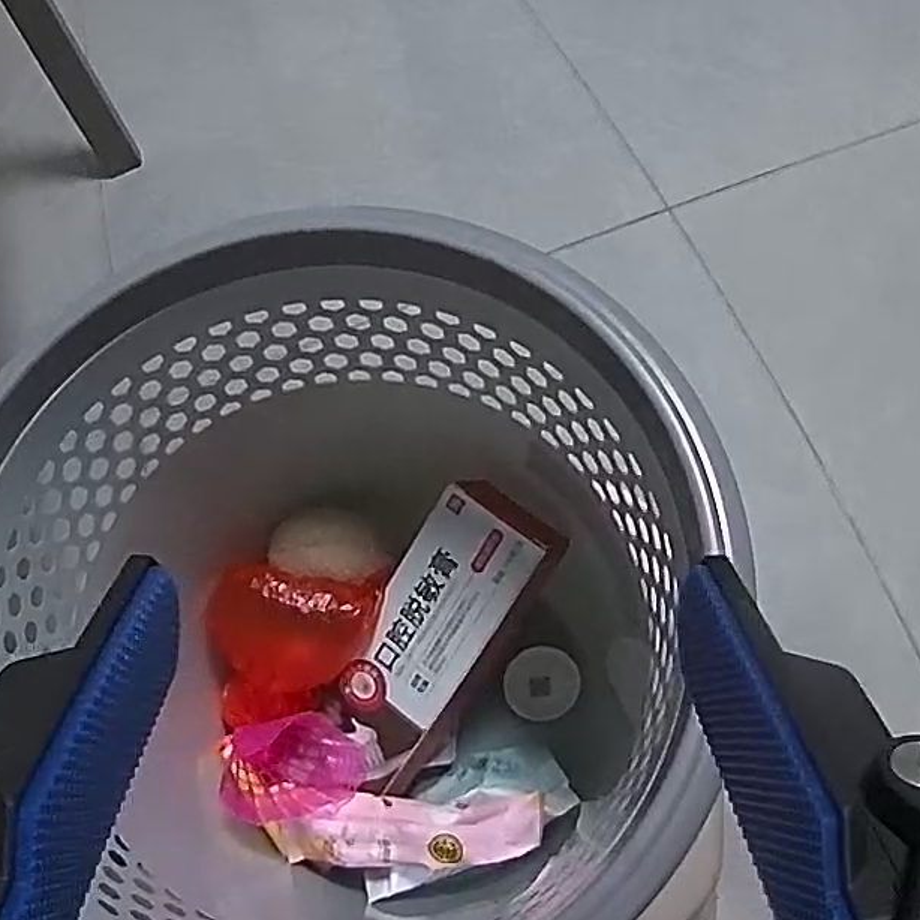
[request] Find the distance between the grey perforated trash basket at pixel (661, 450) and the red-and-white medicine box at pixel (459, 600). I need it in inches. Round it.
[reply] 6 in
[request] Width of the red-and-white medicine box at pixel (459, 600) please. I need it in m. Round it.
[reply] 0.05 m
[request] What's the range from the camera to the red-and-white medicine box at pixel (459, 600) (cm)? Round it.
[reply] 38 cm
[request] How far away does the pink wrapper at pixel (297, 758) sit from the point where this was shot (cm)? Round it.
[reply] 41 cm
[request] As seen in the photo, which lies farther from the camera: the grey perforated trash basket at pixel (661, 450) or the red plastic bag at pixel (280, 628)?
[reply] the red plastic bag
